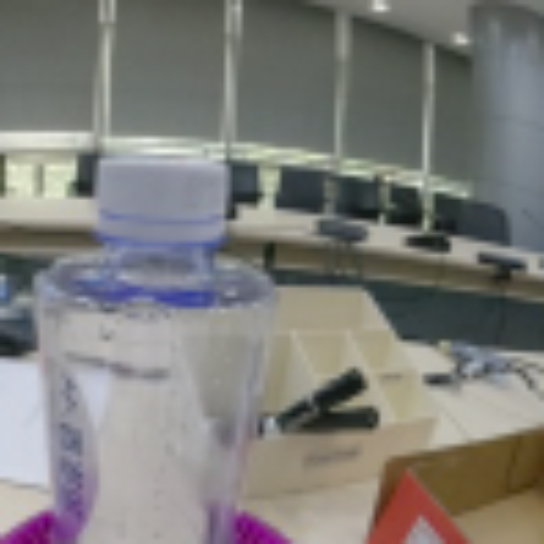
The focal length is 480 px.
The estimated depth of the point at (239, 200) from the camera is 4.95m.
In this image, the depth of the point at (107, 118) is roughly 4.61m.
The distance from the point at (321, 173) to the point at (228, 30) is 1.87m.
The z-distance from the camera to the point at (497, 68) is 3.93m.
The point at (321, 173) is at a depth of 5.05m.
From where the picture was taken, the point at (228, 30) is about 4.83m away.
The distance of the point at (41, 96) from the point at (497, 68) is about 4.57m.
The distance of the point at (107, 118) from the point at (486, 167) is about 3.81m.
